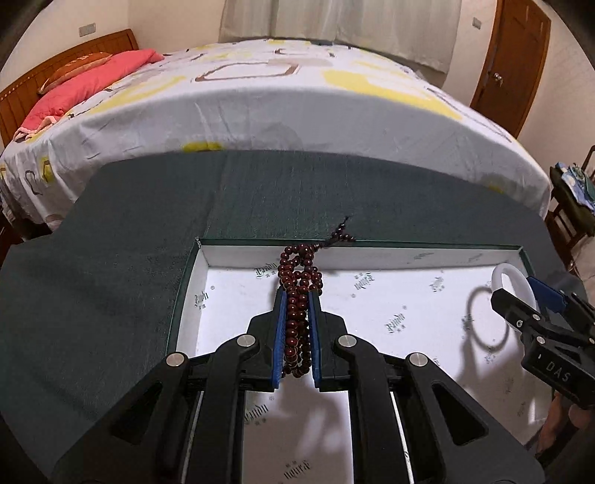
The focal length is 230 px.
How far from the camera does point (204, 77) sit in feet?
1.170

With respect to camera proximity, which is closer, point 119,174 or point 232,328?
point 232,328

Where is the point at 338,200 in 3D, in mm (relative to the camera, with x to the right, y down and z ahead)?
(45, -44, 248)

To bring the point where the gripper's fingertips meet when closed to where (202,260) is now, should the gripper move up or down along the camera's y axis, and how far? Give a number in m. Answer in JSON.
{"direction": "up", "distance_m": 0.020}

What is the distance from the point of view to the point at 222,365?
61 millimetres

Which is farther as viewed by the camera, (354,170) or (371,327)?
(354,170)

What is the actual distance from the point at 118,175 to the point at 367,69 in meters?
0.635

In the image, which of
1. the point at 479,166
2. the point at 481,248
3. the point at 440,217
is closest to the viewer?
the point at 481,248

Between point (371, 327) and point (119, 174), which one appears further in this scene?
point (119, 174)

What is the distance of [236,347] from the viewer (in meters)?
0.070

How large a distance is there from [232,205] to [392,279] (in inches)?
6.81

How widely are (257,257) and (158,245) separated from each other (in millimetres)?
106

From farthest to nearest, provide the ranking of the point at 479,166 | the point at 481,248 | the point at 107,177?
the point at 479,166 → the point at 107,177 → the point at 481,248

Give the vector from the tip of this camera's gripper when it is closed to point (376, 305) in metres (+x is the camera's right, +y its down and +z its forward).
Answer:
(0.060, 0.014, 0.031)

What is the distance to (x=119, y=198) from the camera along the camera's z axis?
9.28 inches

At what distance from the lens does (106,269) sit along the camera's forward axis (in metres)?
0.161

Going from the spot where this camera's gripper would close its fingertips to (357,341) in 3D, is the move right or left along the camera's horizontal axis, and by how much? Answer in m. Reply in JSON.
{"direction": "right", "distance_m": 0.021}

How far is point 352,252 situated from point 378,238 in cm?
6.6

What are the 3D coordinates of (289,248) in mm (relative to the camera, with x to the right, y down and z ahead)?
(-5, 5, 149)

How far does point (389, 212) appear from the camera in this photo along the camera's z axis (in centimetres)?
24.3

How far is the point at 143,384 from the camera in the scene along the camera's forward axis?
0.047 metres

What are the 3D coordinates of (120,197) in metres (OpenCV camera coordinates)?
(-0.239, -0.058, 0.238)

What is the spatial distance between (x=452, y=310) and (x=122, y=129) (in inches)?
21.73

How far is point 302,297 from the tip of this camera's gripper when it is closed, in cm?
1.6

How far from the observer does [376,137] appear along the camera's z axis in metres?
0.308

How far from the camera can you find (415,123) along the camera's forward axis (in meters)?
0.287

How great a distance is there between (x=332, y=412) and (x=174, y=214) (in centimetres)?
22.9
